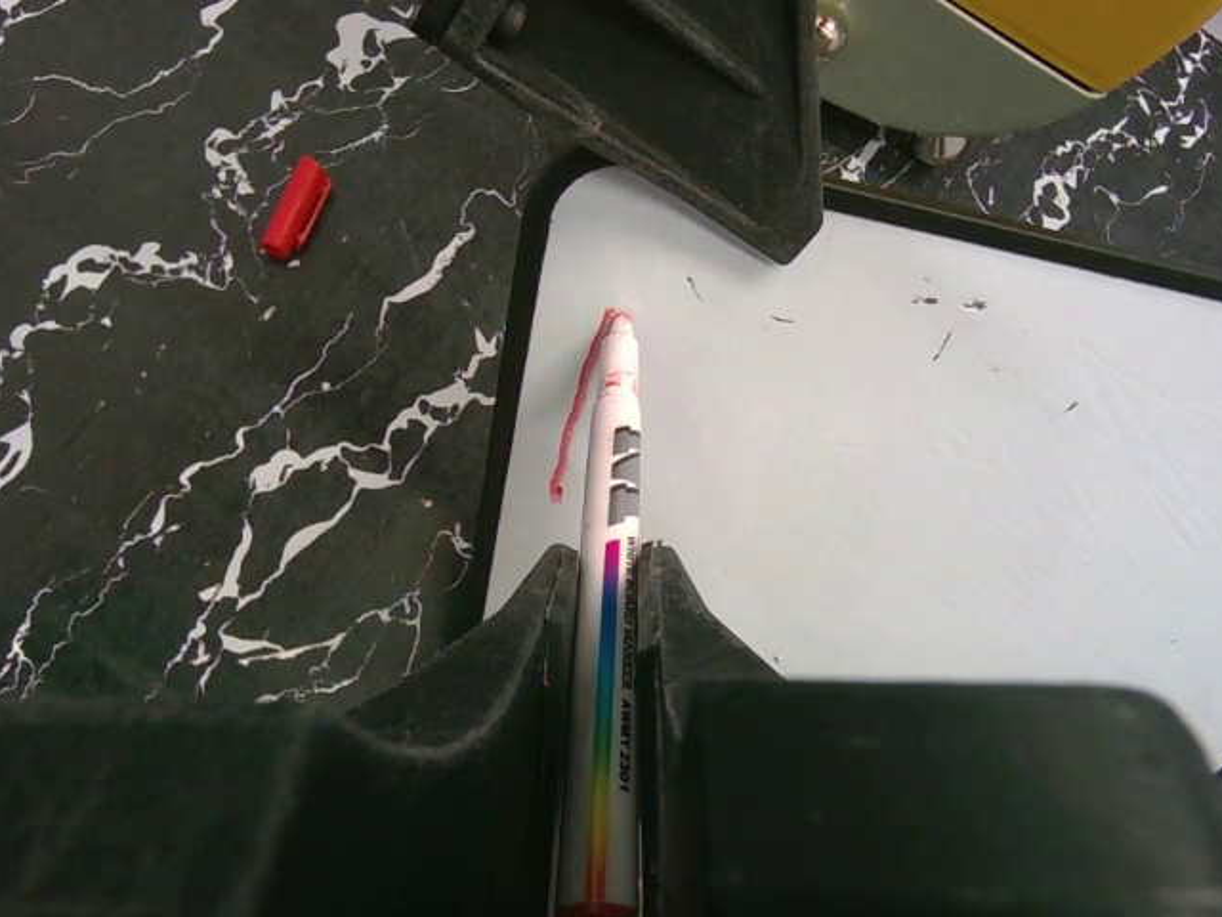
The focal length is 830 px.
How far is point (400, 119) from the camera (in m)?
0.356
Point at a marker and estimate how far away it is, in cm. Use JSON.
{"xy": [598, 874], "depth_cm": 9.9}
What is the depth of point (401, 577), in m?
0.315
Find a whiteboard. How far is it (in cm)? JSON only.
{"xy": [1018, 469], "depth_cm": 22.3}
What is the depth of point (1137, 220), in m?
0.443
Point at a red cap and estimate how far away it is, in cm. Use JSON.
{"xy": [304, 195], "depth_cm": 32.9}
